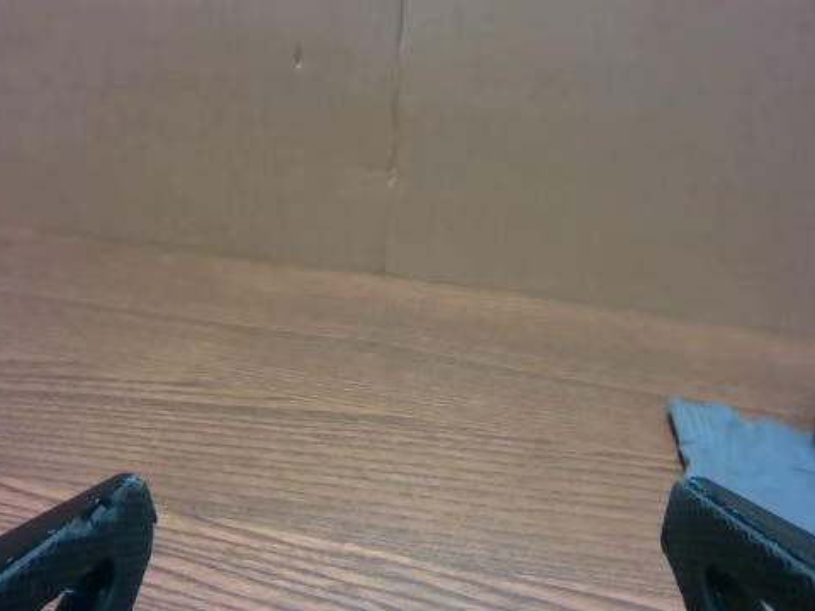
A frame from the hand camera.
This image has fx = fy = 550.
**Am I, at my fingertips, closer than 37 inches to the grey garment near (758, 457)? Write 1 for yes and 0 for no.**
1

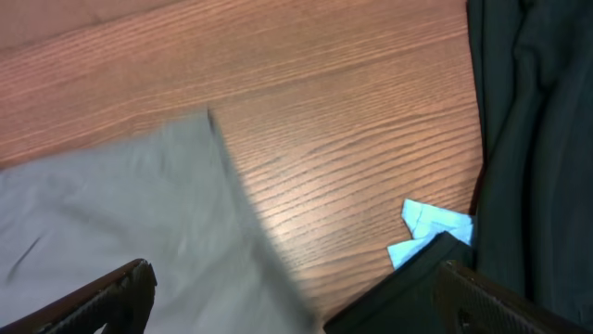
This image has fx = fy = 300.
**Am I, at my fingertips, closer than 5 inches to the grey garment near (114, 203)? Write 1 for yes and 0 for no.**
0

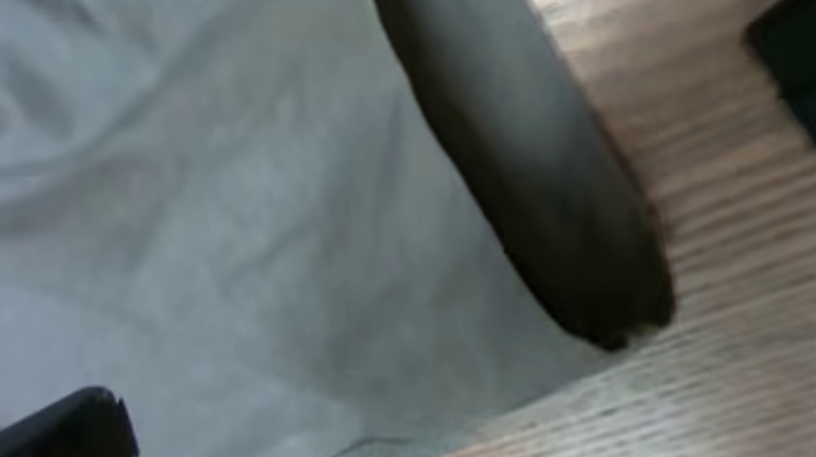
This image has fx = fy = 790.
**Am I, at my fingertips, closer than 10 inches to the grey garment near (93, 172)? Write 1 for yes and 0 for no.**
1

